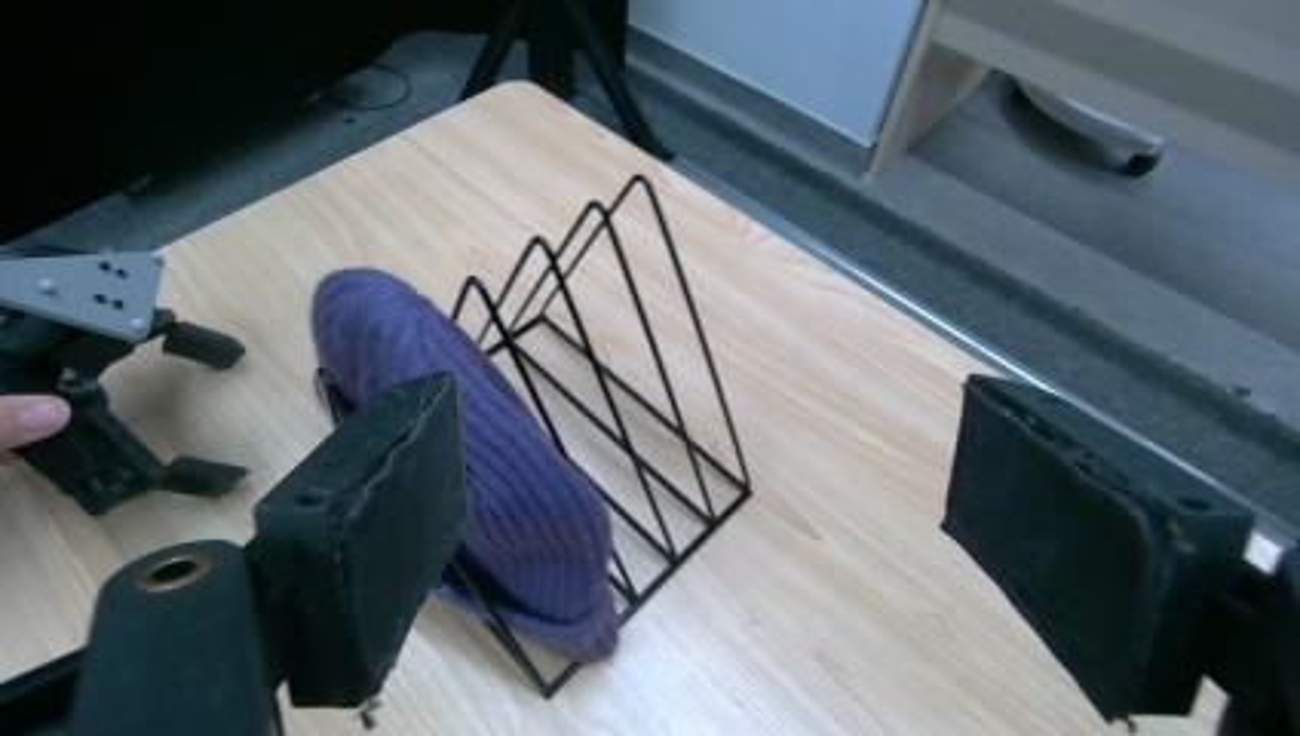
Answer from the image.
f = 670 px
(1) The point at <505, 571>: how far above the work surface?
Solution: It's 7.8 centimeters up.
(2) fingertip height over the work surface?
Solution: I'd estimate 26.7 centimeters.
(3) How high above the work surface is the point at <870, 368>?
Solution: It's 0.0 centimeters up.
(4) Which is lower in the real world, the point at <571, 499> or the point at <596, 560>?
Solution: The point at <596, 560> is lower.
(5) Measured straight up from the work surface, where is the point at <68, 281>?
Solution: It's 13.0 centimeters up.
